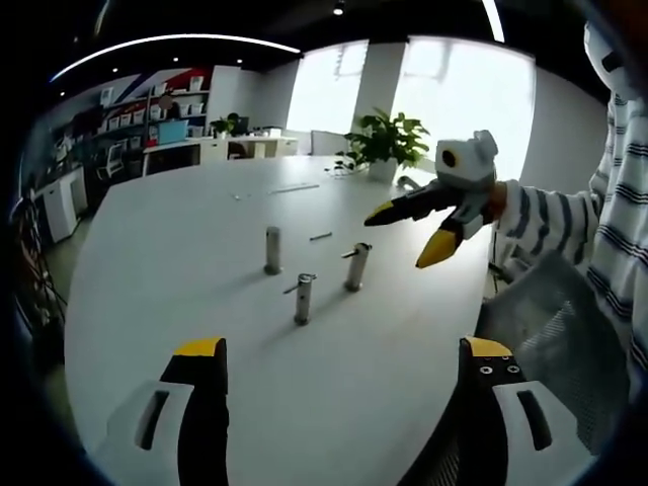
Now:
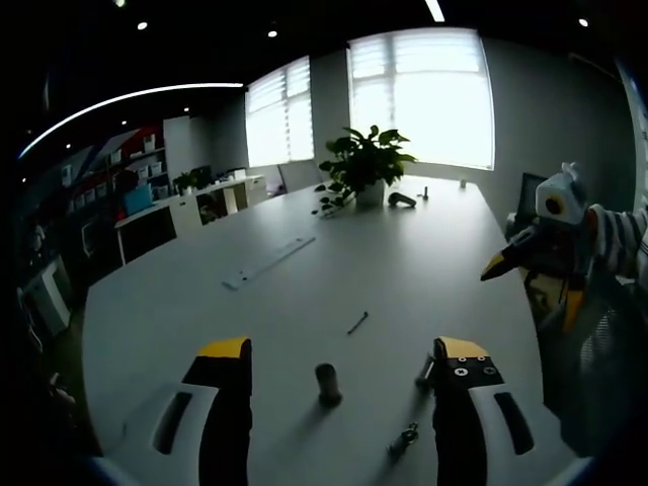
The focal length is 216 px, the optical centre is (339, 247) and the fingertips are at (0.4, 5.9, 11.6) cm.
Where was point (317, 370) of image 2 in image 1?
[267, 231]
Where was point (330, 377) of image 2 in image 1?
[276, 242]
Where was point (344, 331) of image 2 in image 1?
[308, 237]
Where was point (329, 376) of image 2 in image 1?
[276, 240]
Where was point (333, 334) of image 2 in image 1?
[299, 238]
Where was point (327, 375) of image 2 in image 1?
[275, 239]
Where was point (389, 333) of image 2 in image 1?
[342, 249]
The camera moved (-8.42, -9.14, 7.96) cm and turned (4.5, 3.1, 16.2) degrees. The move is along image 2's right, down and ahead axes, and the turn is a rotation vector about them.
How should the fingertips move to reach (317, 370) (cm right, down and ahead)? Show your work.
In image 1: (267, 231)
Lens distortion: too large to triangulate
Depth: about 17.8 cm
Right of the camera: about -2.1 cm
Down from the camera: about 11.5 cm
Offset = (right, down, depth) - fingertips = (-2.1, 11.5, 17.8) - (0.4, 5.9, 11.6) = (-2.5, 5.6, 6.2) cm
Would the fingertips close on that exact spot? no
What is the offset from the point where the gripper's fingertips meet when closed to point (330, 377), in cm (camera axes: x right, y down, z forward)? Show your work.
In image 1: (276, 242)
Lens distortion: too large to triangulate
Depth: about 17.2 cm
Right of the camera: about -0.8 cm
Down from the camera: about 12.0 cm
Offset = (right, down, depth) - fingertips = (-0.8, 12.0, 17.2) - (0.4, 5.9, 11.6) = (-1.2, 6.1, 5.6) cm
Would the fingertips close on that exact spot? no
